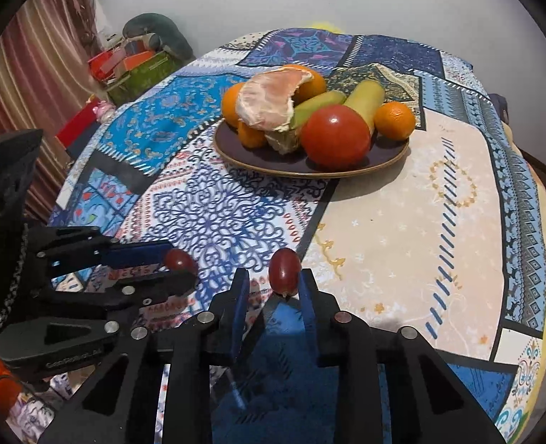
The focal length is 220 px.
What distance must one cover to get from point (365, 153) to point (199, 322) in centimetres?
14.2

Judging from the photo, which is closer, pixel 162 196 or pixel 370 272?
pixel 370 272

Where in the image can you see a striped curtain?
(35,57)

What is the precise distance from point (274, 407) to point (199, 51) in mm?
1731

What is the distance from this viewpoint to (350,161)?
14.0 cm

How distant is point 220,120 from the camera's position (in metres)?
0.255

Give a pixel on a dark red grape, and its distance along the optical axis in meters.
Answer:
(180, 261), 0.141 meters

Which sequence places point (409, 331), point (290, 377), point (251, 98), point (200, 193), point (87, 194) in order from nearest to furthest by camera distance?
point (409, 331), point (290, 377), point (251, 98), point (200, 193), point (87, 194)

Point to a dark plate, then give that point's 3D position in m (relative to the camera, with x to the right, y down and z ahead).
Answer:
[385, 161], at (0.082, -0.044, 0.142)

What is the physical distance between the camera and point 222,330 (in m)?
0.073

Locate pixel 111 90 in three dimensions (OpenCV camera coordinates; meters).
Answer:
(-1.128, -0.921, 1.023)

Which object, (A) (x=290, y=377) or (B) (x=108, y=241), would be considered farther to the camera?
(B) (x=108, y=241)

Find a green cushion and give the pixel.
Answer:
(161, 30)

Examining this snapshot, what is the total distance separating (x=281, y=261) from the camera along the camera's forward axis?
4.95 inches

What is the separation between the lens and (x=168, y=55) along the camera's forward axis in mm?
1070

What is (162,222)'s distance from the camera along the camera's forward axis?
0.182 meters

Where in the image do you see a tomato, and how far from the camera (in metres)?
(335, 136), 0.133 metres

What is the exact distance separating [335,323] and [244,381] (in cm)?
7.0

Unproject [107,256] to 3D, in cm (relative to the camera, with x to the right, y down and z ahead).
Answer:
(-11.5, 2.4, 12.1)

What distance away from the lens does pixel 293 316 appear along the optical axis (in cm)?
12.1

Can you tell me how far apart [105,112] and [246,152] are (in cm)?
89.3

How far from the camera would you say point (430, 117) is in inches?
8.14
